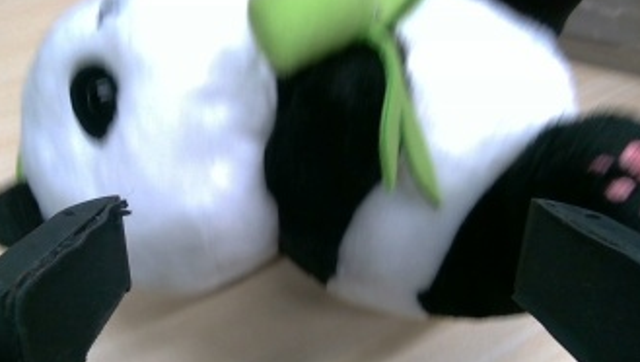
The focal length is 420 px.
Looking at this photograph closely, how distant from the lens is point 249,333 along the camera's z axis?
186 millimetres

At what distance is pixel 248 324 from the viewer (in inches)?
7.41

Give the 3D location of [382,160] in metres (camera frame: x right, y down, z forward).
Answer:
(0.017, -0.006, 0.120)

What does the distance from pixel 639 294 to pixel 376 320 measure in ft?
0.46

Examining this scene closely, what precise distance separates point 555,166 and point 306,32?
73 millimetres

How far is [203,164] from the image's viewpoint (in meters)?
0.13

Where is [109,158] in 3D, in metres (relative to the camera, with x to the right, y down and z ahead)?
(-0.070, -0.007, 0.135)

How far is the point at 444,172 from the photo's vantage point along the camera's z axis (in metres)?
0.12

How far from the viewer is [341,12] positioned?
0.11m

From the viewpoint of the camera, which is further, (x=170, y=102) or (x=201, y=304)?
(x=201, y=304)

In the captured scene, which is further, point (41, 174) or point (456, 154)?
point (41, 174)

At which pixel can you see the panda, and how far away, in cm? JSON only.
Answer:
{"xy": [300, 135], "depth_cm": 13.0}

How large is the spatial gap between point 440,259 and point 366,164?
3.8 centimetres

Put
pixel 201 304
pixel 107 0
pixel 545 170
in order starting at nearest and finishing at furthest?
1. pixel 545 170
2. pixel 107 0
3. pixel 201 304

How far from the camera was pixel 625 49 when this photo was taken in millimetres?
308

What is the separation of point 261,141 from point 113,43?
57 millimetres

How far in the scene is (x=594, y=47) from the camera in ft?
1.01

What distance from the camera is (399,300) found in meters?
0.14
